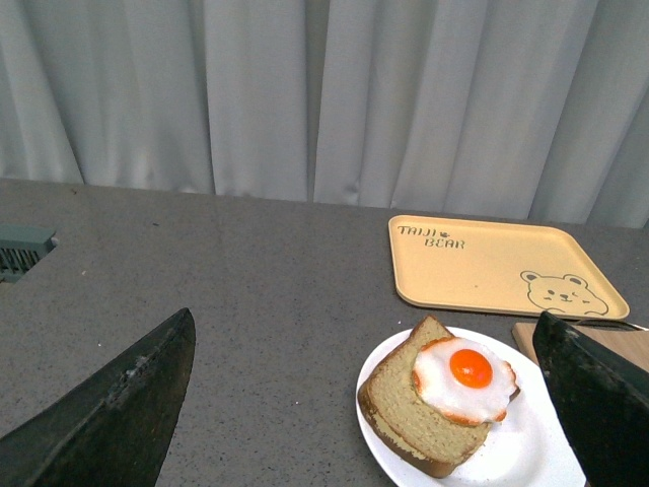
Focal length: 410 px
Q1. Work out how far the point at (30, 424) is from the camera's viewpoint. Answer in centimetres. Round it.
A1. 6 cm

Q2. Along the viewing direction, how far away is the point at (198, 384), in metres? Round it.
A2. 0.41 m

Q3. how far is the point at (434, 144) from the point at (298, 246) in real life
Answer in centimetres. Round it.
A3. 28 cm

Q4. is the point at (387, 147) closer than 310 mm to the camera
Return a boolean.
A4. false

